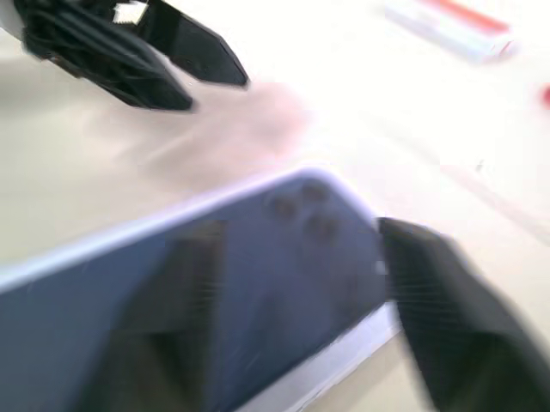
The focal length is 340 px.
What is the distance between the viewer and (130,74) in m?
0.151

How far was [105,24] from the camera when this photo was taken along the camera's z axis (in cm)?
14.4

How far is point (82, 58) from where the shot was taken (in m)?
0.151

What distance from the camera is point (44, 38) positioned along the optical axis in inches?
5.85

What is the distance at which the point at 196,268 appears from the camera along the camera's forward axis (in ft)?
0.235

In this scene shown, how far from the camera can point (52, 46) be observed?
149 mm

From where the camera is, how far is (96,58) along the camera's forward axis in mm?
150

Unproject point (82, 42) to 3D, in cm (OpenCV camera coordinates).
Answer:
(-8.1, -7.1, 14.5)

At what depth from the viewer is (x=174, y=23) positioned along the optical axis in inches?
7.81

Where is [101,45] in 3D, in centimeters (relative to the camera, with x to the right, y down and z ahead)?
(-7.2, -6.9, 14.4)

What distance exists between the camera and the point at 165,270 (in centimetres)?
7.1
